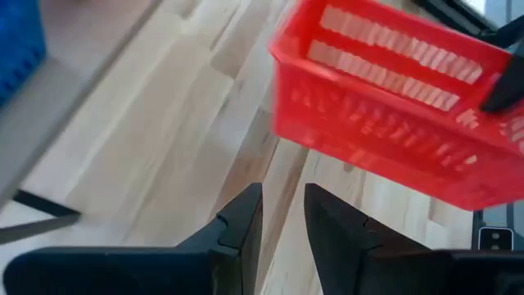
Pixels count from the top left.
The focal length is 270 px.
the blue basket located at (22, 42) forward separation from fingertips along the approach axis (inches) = 1.4
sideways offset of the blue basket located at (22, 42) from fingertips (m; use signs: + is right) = -0.122
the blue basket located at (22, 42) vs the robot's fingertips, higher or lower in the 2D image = higher
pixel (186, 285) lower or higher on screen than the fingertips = lower
